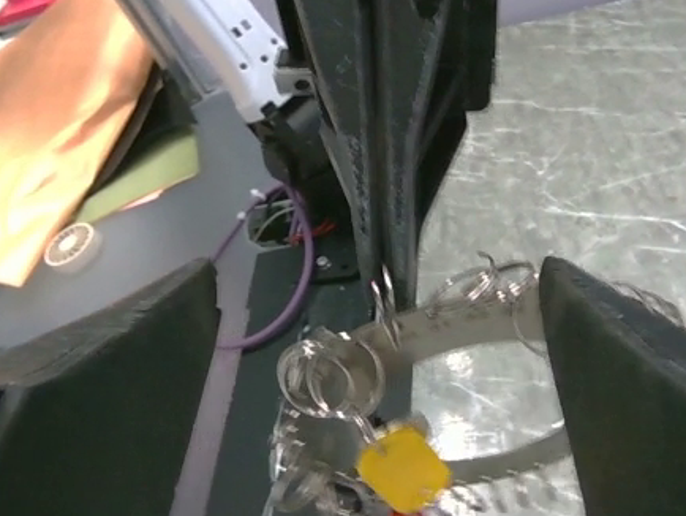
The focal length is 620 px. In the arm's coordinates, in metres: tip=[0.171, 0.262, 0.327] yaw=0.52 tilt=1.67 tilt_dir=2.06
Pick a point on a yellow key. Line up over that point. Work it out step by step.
Yellow key: at (399, 466)
Where the gripper would land: (413, 341)
Gap right in the image ~ -0.015 m
Gap up in the image ~ -0.019 m
Image right, in the arm's axes = (cos(yaw), sin(yaw)) = (cos(0.52), sin(0.52)) = (0.868, 0.497)
Image up, in the arm's axes = (-sin(yaw), cos(yaw)) = (-0.497, 0.868)
Move = gap right * image right + gap up * image up = -0.015 * (0.868, 0.497) + (-0.019) * (-0.497, 0.868) = (-0.004, -0.024) m
Target = tip + move = (0.171, 0.262) + (-0.004, -0.024) = (0.167, 0.238) m
Distance to move = sqrt((-0.004)**2 + (-0.024)**2) = 0.024 m
Lined up already (within 0.02 m)? 0.024 >= 0.02, so no
